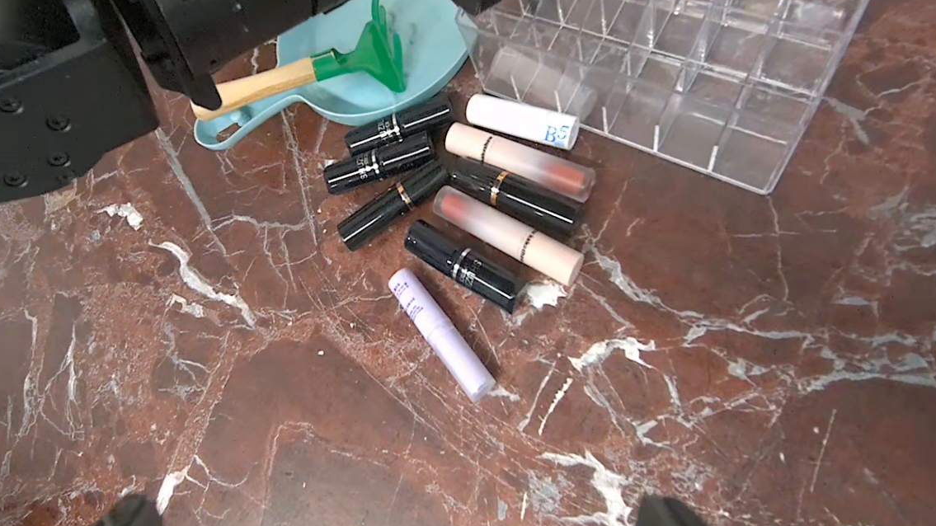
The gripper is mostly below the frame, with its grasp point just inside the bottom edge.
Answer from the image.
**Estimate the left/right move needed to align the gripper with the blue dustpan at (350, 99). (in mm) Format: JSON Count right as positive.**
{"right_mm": -36}

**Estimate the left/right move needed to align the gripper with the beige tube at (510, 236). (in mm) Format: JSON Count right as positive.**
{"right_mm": 63}

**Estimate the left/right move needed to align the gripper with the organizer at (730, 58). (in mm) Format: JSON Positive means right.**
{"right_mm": 191}

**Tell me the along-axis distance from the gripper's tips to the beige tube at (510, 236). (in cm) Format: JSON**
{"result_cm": 21}

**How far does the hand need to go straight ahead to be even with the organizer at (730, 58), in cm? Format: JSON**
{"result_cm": 26}

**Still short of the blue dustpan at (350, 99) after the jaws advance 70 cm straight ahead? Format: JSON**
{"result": false}

